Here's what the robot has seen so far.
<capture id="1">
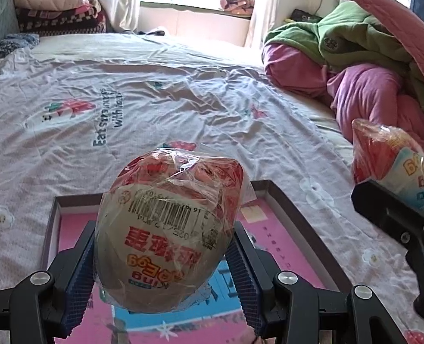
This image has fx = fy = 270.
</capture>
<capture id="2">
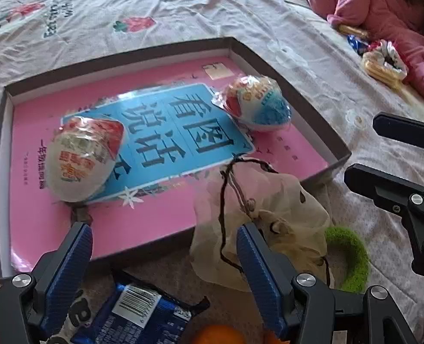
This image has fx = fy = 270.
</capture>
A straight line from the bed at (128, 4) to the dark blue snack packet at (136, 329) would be 52.0 centimeters long.
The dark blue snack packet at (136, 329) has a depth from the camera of 13.4 centimeters.
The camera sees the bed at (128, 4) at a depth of 42.2 centimeters.
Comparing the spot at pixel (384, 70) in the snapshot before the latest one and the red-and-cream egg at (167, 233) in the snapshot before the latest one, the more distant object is the spot at pixel (384, 70) in the snapshot before the latest one.
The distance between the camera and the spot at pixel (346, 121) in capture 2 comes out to 32.0 centimeters.
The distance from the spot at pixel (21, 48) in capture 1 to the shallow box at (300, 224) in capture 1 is 102.4 centimeters.
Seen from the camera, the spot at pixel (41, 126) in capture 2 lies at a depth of 23.2 centimeters.
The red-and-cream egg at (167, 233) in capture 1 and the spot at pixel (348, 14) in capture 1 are 105.9 centimeters apart.
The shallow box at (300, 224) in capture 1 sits 33.6 centimeters from the camera.
